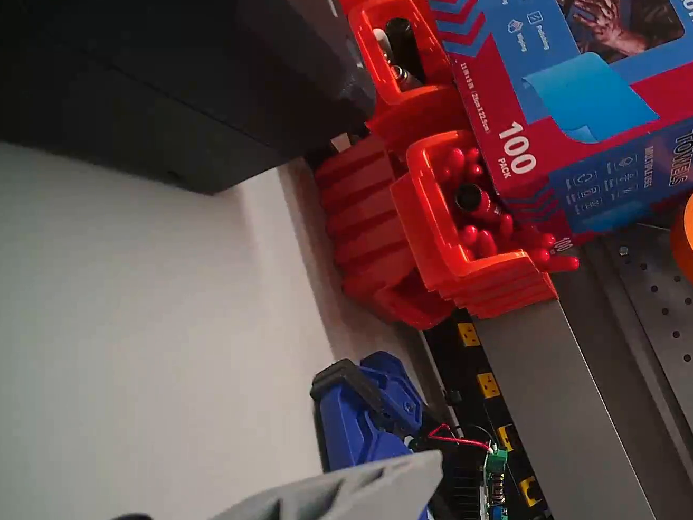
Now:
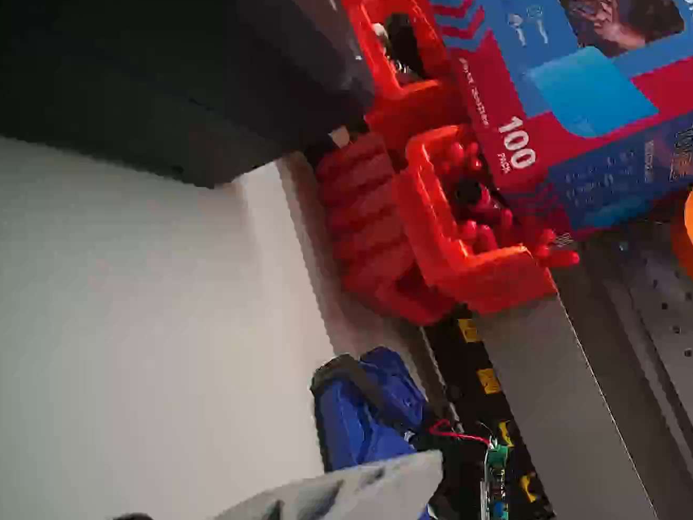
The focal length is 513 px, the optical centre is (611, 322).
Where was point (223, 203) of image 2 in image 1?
[223, 210]
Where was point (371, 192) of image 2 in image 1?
[372, 197]
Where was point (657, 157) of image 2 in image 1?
[657, 162]
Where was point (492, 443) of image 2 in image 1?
[491, 448]
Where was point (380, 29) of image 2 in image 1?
[381, 34]
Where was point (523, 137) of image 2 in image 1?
[523, 142]
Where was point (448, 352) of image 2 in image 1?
[448, 357]
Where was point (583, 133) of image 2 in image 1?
[583, 139]
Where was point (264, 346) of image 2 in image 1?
[264, 351]
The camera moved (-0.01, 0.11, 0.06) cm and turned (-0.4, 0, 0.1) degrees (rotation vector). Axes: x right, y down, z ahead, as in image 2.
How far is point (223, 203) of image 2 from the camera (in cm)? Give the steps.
In image 1: (223, 210)
Lens distortion: too large to triangulate
Estimated depth ≈ 27.5 cm
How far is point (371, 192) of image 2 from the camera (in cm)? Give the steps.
In image 1: (372, 197)
Lens distortion: too large to triangulate
Estimated depth ≈ 41.7 cm
